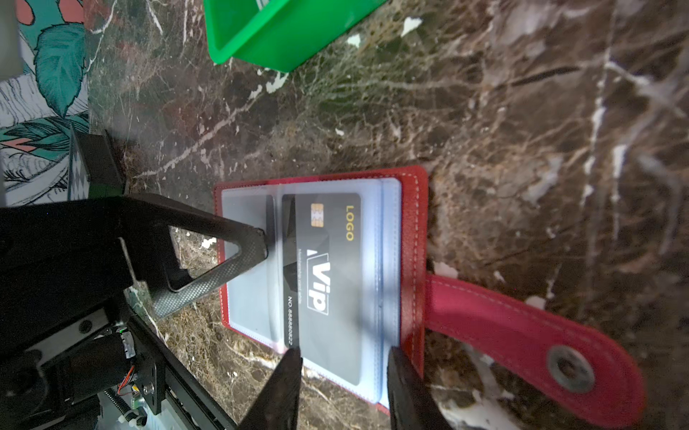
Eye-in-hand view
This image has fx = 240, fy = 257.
Give me the signed offset of the dark VIP card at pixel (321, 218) from the camera along each of the axes x right, y down, z forward, in metres.
(-0.010, -0.002, 0.120)
